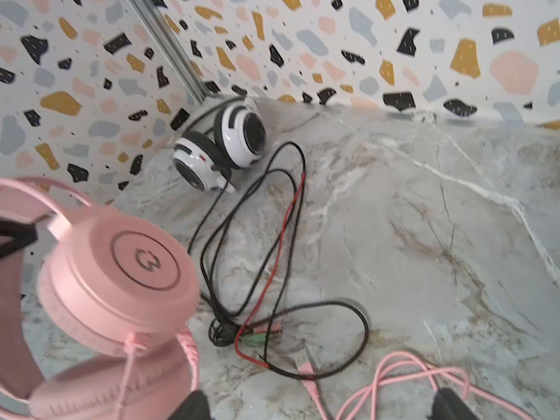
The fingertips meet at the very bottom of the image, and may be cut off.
Query: What is the distance between the camera and the pink headphones? I need it in m. Round it. Leave out the unit.
Result: 0.21
Query: Before grasping the pink headphones, should you move the gripper right?
Result: No.
